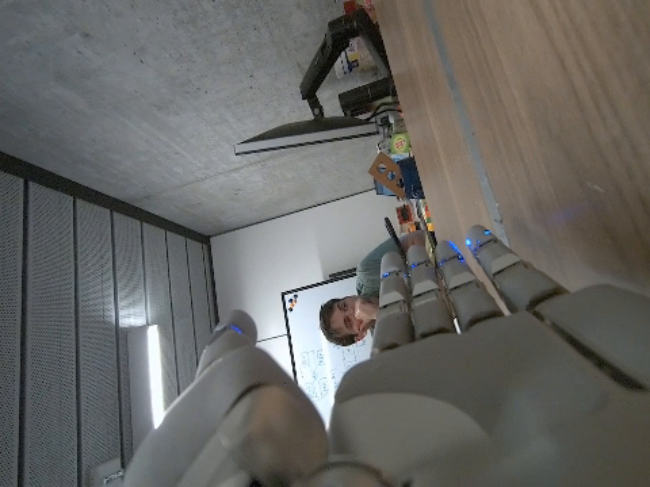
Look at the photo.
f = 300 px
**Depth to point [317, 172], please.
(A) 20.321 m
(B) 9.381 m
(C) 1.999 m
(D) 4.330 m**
C

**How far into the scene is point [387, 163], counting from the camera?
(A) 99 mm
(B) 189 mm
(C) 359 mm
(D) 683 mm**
D

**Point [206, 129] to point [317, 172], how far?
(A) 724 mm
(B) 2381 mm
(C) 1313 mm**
A

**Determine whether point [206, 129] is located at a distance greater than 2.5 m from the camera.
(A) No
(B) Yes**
A

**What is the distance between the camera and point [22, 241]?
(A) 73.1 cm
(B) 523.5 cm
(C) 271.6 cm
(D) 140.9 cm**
D

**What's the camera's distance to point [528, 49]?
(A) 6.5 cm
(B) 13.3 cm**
B

